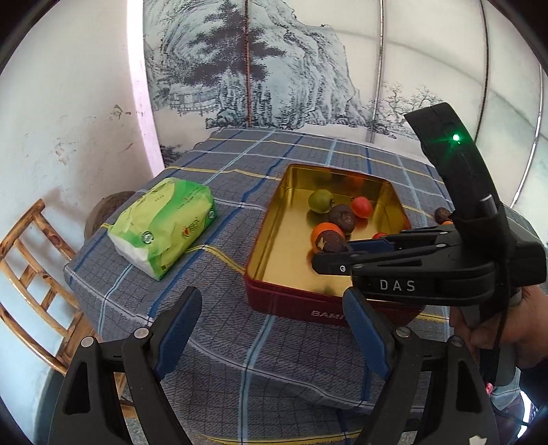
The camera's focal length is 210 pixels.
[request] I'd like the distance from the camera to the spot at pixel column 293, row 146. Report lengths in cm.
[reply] 53.8
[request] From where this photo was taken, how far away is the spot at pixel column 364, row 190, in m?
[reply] 0.332
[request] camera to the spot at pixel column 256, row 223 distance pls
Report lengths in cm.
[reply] 28.8
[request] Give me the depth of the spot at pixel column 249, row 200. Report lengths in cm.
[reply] 33.2
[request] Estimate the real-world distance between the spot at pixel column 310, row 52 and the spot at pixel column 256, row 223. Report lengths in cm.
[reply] 69.7
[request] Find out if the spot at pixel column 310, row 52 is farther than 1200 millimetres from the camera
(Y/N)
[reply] N
